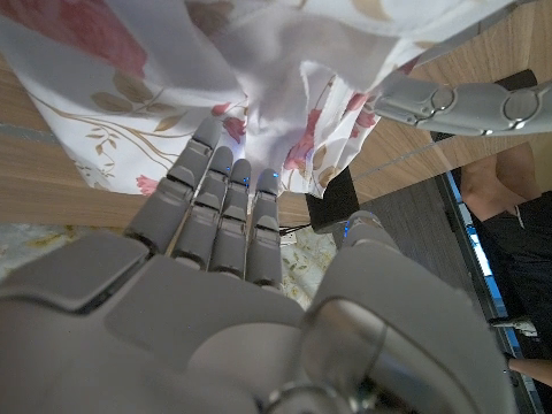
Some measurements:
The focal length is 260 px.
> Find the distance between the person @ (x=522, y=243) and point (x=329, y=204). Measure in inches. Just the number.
44.4
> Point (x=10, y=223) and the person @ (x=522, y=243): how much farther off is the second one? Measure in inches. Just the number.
28.9
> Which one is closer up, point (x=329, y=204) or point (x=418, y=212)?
point (x=329, y=204)
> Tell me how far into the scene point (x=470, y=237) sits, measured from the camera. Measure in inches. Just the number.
61.0
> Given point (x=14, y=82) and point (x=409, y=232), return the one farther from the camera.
point (x=409, y=232)
